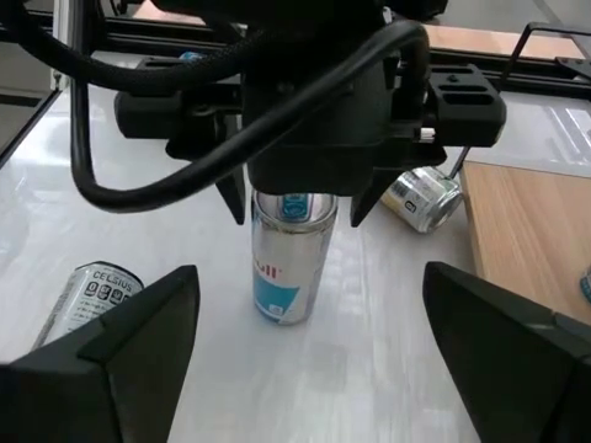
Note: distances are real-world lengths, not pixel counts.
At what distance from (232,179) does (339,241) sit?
0.602 feet

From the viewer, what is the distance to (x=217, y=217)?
0.391 metres

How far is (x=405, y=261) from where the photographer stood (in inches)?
14.81

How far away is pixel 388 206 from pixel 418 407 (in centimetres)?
18.4

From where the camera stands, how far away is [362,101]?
0.129 m

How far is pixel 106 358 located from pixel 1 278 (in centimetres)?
35.3

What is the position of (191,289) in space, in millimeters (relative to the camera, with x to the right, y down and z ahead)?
(-25, 16, 95)

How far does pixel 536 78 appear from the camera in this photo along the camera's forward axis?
1.910 feet

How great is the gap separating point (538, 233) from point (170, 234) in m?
0.328

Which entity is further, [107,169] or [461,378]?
[107,169]

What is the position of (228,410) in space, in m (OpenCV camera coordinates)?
(-0.048, 0.134, 0.281)

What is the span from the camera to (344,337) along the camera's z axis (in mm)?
323

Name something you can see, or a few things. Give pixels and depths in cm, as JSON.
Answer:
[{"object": "slim silver-and-blue beverage can", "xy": [293, 266], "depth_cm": 26.0}]

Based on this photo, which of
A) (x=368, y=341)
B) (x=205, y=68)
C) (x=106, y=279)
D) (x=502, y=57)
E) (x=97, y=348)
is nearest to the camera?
(x=97, y=348)

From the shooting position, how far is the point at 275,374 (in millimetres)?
300

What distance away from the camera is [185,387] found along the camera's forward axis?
288 mm

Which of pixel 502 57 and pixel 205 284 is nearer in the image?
pixel 205 284

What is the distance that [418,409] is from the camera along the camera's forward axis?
0.294 m
